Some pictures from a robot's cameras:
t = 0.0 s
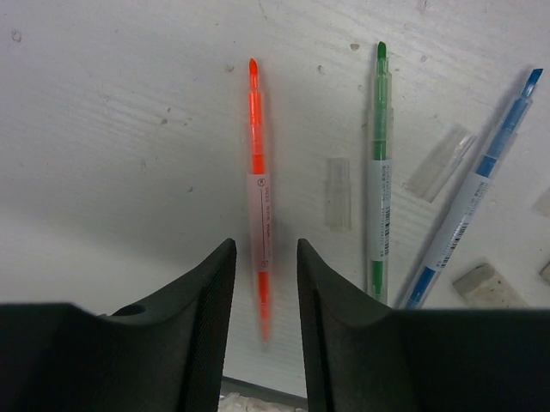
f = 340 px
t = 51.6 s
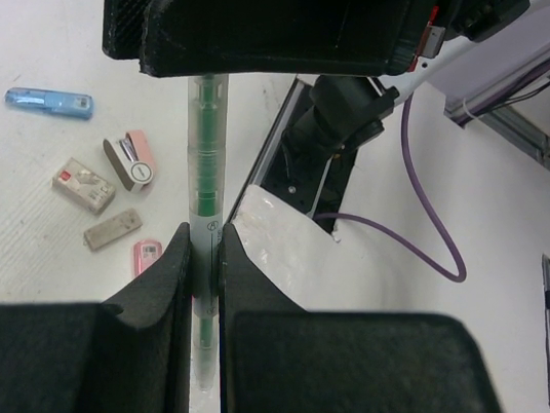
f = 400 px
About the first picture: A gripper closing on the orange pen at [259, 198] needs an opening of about 1 cm.
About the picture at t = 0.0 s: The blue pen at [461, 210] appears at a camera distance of 15 cm.
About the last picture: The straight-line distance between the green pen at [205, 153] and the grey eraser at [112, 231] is 31 cm.
